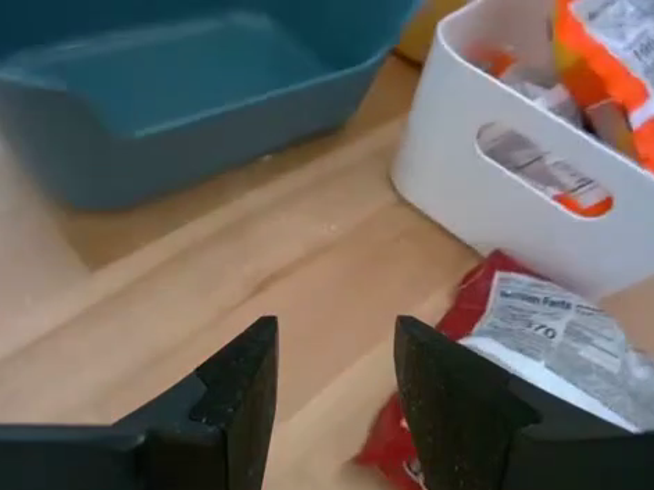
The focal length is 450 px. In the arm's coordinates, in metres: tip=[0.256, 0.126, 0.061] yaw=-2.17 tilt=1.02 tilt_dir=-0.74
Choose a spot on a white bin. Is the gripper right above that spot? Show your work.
White bin: at (642, 257)
Going straight down, the gripper lands at: (279, 421)
Gap right in the picture ≈ 0.133 m
Gap up in the picture ≈ 0.055 m
Picture right, in the arm's axes = (cos(yaw), sin(yaw)) = (cos(-2.17), sin(-2.17)) = (-0.564, -0.826)
Picture up, in the arm's axes = (-sin(yaw), cos(yaw)) = (0.826, -0.564)
Move = gap right · picture right + gap up · picture up = 0.133 · (-0.564, -0.826) + 0.055 · (0.826, -0.564) = (-0.030, -0.141) m
Goal = tip + move = (0.256, 0.126) + (-0.030, -0.141) = (0.226, -0.015) m
Length of the move = √((-0.030)² + (-0.141)²) = 0.144 m
Lined up (within 0.02 m)? 0.144 ≥ 0.02, so no
